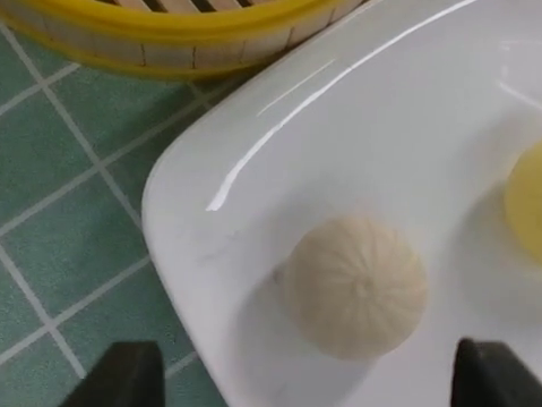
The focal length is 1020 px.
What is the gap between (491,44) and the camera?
41.1cm

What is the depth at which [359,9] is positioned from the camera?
1.297 ft

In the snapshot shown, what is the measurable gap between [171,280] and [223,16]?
0.10 meters

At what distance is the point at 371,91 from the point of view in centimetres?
40.2

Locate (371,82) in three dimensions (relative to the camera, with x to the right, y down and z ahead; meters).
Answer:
(0.040, -0.048, 0.402)

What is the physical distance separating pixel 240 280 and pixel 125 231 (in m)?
0.05

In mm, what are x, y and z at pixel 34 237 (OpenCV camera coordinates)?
(-90, 13, 392)

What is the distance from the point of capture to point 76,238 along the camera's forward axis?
1.291 feet

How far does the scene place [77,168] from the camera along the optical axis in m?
0.40

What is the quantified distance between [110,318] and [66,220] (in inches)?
1.62

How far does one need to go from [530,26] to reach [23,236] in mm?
218

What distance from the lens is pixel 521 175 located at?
0.38 m

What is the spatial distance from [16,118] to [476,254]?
18.7 centimetres

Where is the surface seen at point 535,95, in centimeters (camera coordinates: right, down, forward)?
(10.7, -4.3, 41.1)

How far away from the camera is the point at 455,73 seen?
0.41m

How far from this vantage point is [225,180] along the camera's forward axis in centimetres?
38.7

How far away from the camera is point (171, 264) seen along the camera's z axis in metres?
0.37

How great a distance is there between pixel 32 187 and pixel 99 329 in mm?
60
